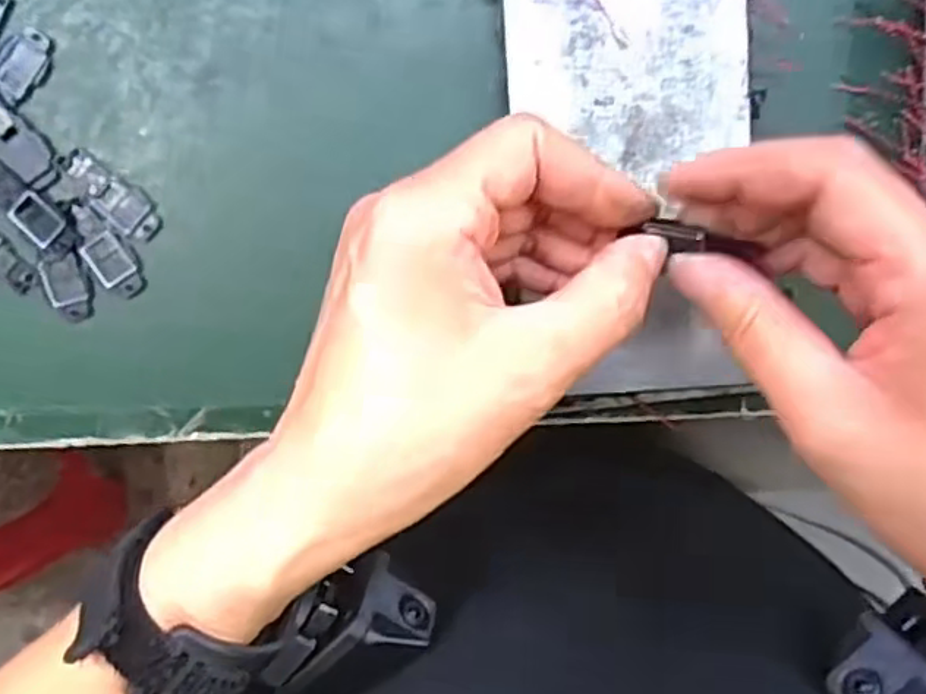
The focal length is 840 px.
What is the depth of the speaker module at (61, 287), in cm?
30.1
